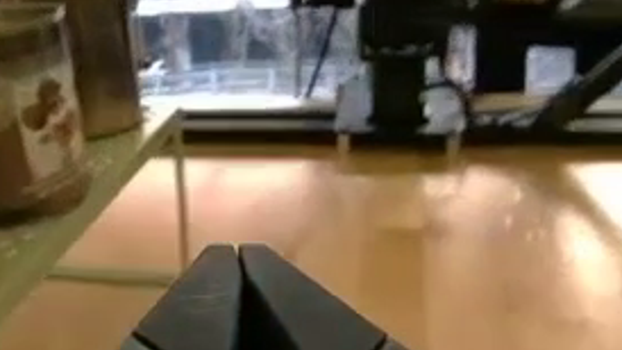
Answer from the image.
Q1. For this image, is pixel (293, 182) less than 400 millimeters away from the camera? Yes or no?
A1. No

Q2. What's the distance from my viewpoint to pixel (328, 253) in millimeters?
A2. 581 millimeters

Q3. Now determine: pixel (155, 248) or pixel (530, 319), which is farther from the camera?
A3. Pixel (155, 248)

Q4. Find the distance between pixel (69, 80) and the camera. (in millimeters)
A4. 325 millimeters

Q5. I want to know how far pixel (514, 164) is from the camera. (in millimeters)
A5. 741 millimeters

